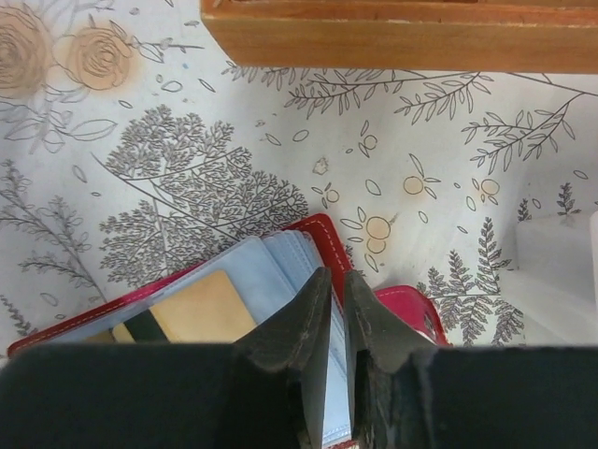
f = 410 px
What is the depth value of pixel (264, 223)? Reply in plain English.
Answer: The depth is 0.182 metres.
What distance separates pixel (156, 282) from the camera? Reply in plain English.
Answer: Somewhere near 0.189 metres.
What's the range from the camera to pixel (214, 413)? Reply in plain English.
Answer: The camera is 0.038 metres from pixel (214, 413).
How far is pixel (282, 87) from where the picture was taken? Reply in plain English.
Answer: The depth is 0.176 metres.
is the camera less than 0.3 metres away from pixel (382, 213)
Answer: Yes.
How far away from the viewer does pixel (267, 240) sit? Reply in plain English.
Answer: 0.174 metres, roughly.
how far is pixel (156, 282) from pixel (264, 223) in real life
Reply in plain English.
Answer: It's about 0.056 metres.
